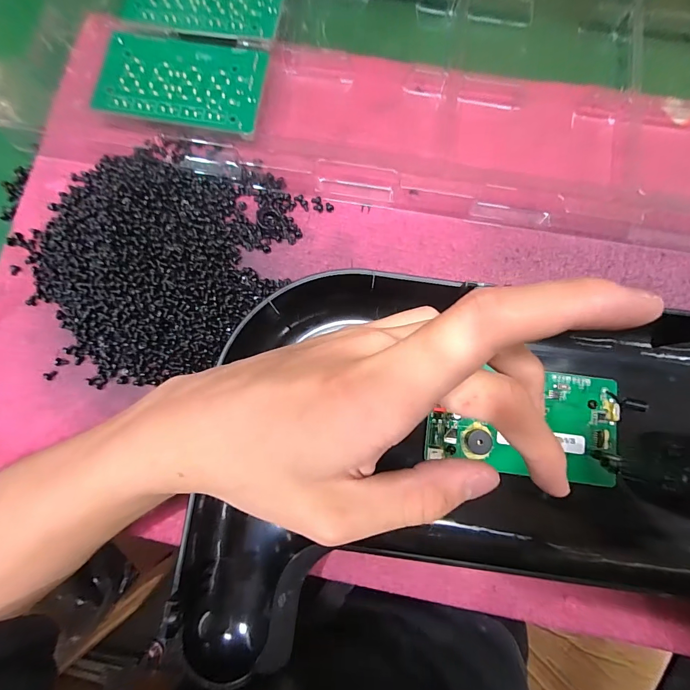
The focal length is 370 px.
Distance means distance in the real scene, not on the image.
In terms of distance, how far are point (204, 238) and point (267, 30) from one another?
0.484 feet

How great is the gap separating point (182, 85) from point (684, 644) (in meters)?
0.437

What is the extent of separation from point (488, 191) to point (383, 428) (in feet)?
0.669

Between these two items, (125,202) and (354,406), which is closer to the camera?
(354,406)

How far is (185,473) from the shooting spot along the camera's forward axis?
0.434ft

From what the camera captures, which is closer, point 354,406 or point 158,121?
point 354,406

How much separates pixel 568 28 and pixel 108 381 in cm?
39.5

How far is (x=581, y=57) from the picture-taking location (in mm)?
269

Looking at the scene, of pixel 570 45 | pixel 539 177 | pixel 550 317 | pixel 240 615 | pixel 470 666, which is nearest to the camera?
pixel 550 317

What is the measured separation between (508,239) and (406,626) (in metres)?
0.347

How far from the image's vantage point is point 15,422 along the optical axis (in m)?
0.220

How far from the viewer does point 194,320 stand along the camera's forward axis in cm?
21.9

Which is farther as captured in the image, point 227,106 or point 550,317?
point 227,106

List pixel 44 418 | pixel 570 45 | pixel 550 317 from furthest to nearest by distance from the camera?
1. pixel 570 45
2. pixel 44 418
3. pixel 550 317

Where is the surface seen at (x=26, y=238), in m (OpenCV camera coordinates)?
(-0.201, -0.068, 0.234)

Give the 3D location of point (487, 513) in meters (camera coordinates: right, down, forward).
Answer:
(0.126, 0.149, 0.328)

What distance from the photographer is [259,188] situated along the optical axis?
242 mm

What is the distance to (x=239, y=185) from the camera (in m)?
0.241

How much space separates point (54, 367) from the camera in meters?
0.224

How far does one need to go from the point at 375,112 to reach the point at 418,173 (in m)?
0.056

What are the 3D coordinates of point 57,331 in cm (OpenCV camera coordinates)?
(-17.6, -0.8, 22.8)

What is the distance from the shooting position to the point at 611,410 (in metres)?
0.213

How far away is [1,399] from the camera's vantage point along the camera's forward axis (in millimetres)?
219
